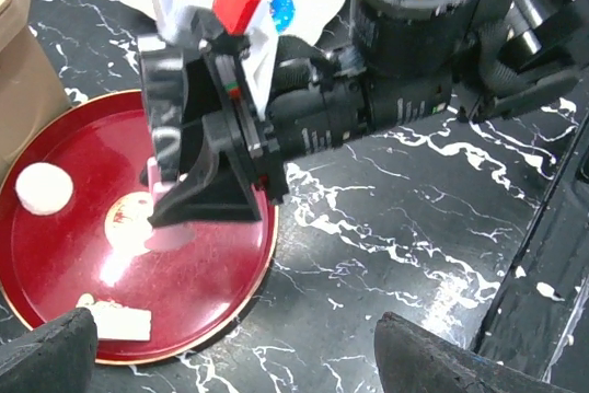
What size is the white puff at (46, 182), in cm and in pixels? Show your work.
Physical size ~ 5.6 cm
Opposite edges: (32, 211), (55, 165)
Size in the image = sqrt((55 - 32)**2 + (211 - 165)**2) = 51 px
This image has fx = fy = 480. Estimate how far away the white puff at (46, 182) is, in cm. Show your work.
Distance from the camera = focal length * physical size / size in the image = 480 * 5.6 / 51 = 52.7 cm
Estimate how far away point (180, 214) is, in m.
0.327
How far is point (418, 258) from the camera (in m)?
0.483
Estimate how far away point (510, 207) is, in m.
0.492
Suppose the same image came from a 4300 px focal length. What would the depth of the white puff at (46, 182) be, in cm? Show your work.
Distance from the camera = focal length * physical size / size in the image = 4300 * 5.6 / 51 = 472.2 cm
